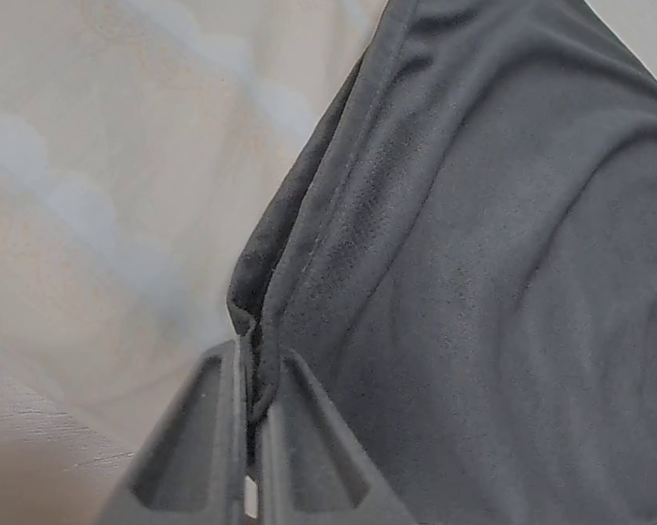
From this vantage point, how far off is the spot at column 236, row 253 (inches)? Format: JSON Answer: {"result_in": 4.9}
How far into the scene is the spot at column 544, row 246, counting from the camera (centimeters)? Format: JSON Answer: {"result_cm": 18.4}
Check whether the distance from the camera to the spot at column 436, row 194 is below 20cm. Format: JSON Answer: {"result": true}
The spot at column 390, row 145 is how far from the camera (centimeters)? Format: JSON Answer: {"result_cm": 14.8}
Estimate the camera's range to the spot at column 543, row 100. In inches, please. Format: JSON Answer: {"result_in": 8.5}
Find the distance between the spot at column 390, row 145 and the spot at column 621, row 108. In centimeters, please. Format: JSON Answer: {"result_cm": 24.6}
